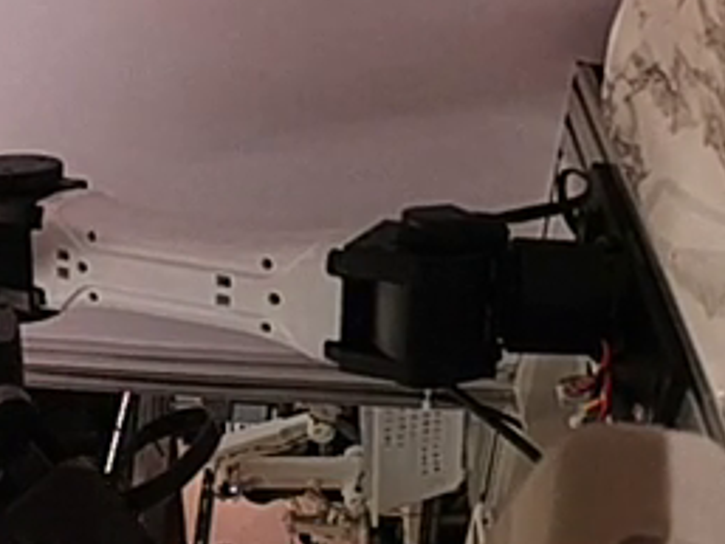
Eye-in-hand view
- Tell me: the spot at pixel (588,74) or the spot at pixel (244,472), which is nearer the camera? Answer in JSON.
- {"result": "spot at pixel (588,74)"}
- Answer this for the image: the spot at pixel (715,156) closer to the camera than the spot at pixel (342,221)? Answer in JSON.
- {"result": true}
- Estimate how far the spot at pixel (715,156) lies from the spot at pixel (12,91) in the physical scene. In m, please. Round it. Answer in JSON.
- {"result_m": 0.49}
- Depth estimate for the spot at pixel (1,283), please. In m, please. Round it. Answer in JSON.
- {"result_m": 0.53}
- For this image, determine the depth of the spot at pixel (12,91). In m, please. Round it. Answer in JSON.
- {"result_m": 0.67}
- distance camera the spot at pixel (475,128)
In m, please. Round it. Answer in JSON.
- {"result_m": 0.68}
